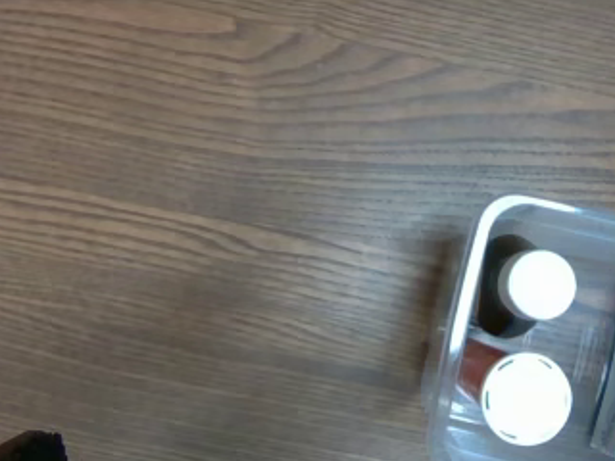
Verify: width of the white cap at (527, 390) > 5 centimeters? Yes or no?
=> No.
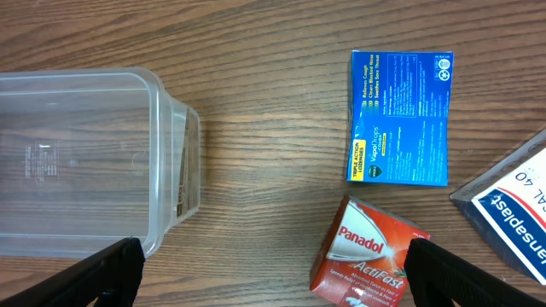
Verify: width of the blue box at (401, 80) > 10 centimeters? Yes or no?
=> No.
